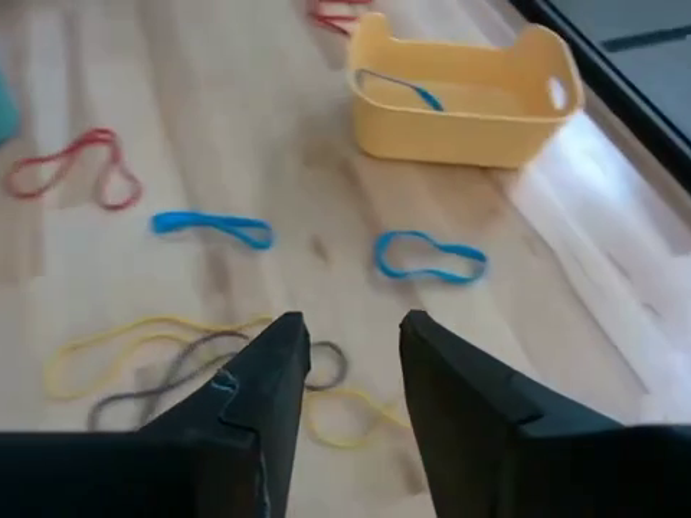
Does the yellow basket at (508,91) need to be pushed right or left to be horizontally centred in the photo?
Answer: Left
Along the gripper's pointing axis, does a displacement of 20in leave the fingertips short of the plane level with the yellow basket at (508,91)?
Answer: No
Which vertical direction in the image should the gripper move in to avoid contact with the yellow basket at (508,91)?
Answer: Down
